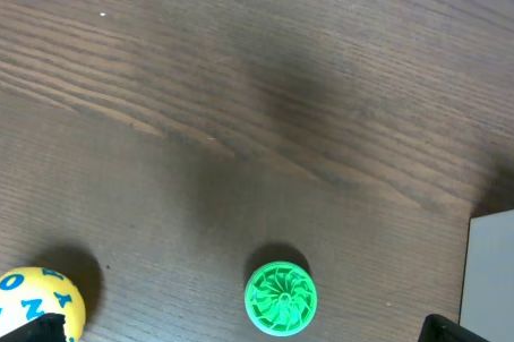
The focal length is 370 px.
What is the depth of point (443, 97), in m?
0.326
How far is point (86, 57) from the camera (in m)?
0.311
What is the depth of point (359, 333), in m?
0.284
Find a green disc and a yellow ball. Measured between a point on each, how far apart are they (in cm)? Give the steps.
Green disc: pixel (281, 293), depth ≈ 25.7 cm
Yellow ball: pixel (32, 292), depth ≈ 21.9 cm
Gap across the image ≈ 15.4 cm
Depth gap = 25.7 - 21.9 = 3.8 cm
Total distance = sqrt(gap across the image^2 + depth gap^2) = sqrt(15.4^2 + 3.8^2) = 15.9 cm
